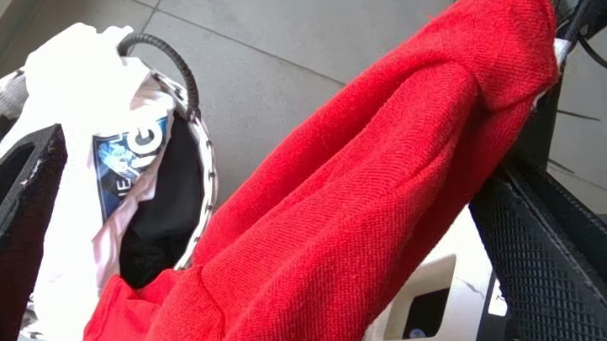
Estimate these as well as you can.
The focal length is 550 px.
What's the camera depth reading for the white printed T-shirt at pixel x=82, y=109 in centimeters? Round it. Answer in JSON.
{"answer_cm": 71}
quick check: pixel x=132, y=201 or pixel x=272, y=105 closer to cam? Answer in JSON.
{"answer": "pixel x=132, y=201"}
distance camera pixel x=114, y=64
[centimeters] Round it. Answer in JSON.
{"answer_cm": 71}
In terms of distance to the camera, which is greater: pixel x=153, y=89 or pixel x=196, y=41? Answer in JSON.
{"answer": "pixel x=196, y=41"}
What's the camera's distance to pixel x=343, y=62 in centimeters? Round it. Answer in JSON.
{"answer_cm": 122}
